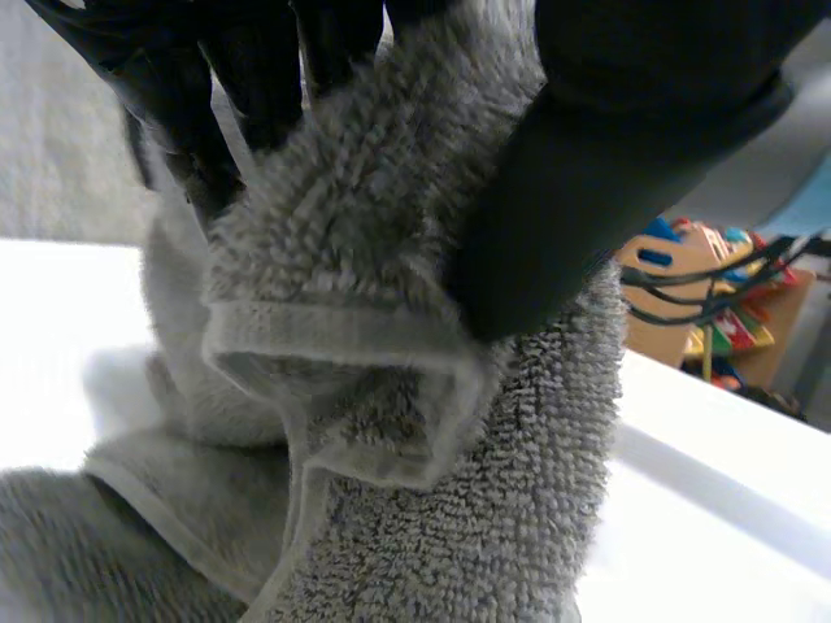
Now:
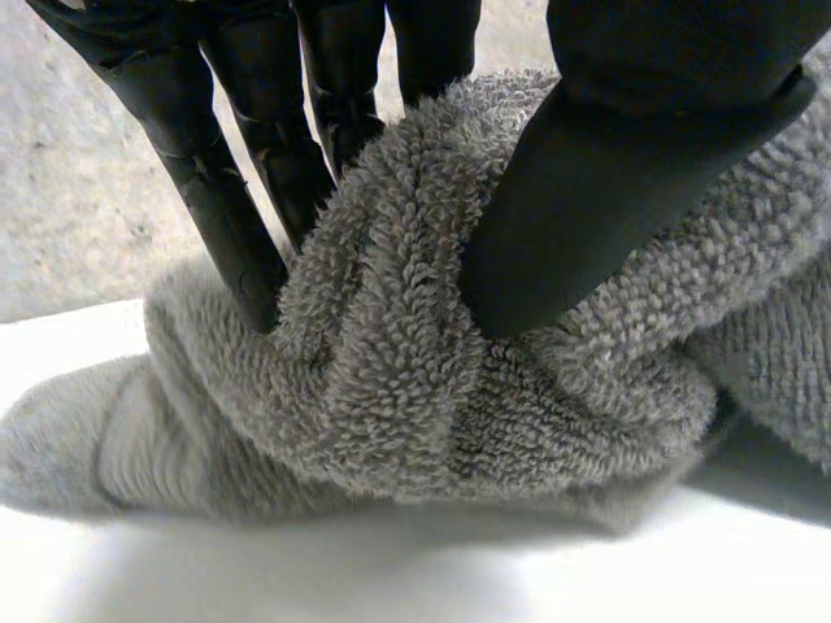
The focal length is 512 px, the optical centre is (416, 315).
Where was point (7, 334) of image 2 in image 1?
[100, 253]
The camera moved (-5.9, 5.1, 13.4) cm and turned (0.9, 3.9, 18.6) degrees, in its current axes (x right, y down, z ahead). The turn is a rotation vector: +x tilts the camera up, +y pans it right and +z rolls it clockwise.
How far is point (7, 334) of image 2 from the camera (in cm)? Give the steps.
Same point in image 1: (100, 253)
Lens distortion: small
With the camera's turn undone = (100, 253) rotated by (-0.9, -3.9, -18.6) degrees = (48, 373)
Parallax in x = 48 − 7 = 41 px
Pixels from centre = 48 − 416 = -368 px
Depth = (focal length × move right − pixels from centre × move ahead) ÷ parallax = (512 × (-5.9) − (-368) × 13.4) ÷ 41 = (-3020.8 − (-4931.2)) ÷ 41 = 1910.4 ÷ 41 = 46.6 cm
